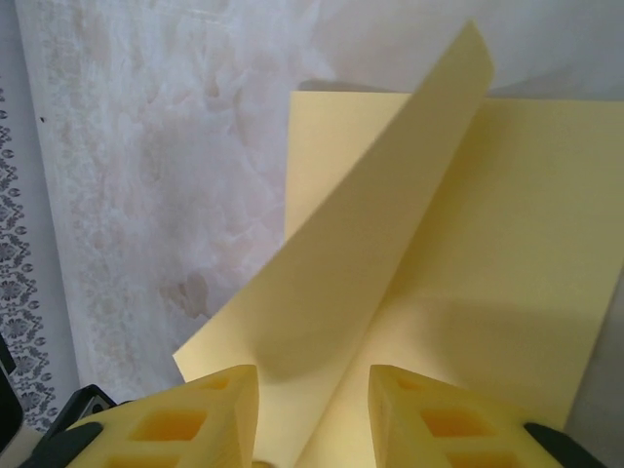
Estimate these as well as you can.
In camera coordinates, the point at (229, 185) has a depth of 0.167 m.
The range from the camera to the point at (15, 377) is 0.587 m.
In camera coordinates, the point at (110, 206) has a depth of 0.317 m.
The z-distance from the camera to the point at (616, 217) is 0.068 m.
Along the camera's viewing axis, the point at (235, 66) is 0.151 m out.
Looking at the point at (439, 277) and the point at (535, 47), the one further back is the point at (439, 277).
